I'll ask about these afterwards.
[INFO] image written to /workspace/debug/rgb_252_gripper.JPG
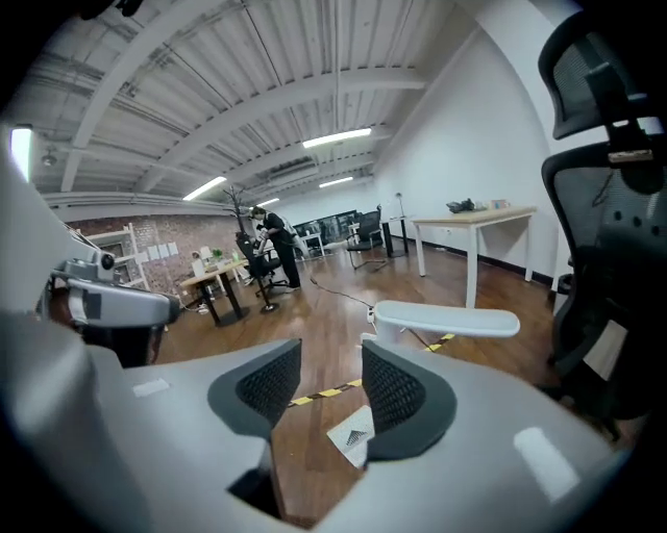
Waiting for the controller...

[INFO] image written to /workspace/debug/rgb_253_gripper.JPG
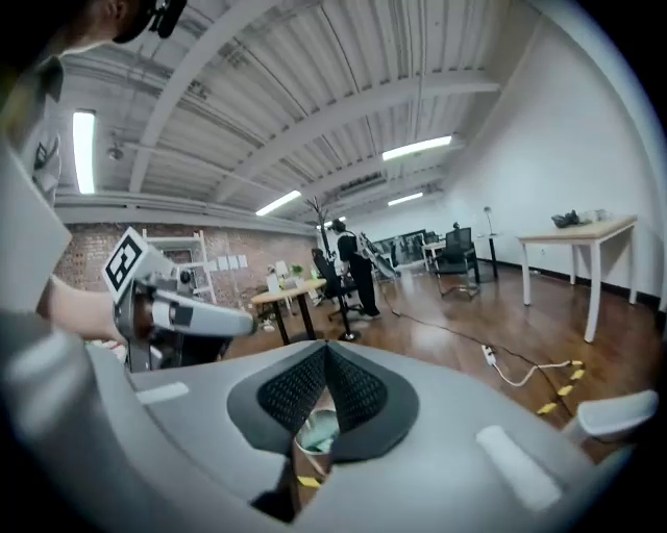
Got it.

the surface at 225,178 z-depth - 247 cm
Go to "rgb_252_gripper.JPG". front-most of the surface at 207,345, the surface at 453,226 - the surface at 453,226
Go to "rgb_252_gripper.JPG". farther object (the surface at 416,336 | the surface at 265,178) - the surface at 265,178
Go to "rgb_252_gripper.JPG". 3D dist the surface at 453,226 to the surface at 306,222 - 492 cm
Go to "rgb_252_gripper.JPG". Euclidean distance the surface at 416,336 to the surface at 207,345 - 218 cm
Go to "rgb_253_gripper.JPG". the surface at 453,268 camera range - 201 cm
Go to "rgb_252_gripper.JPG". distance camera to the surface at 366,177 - 501 cm
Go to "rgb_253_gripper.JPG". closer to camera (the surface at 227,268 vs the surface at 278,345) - the surface at 278,345
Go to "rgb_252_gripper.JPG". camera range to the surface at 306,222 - 548 cm
